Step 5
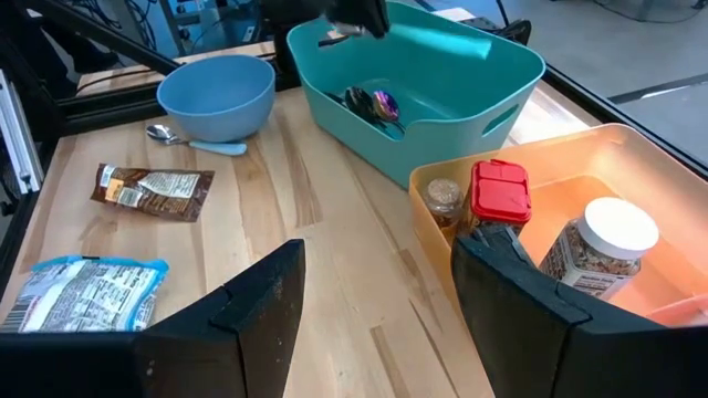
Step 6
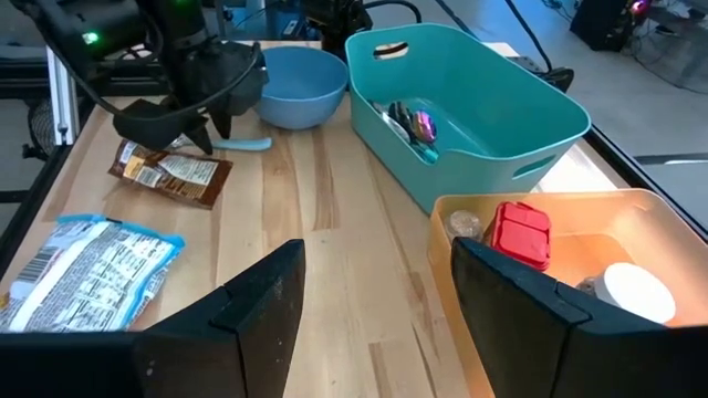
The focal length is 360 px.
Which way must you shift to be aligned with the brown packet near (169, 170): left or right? left
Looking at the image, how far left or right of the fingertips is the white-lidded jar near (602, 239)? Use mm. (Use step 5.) 155 right
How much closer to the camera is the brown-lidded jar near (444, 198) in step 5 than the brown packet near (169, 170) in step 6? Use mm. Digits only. 80
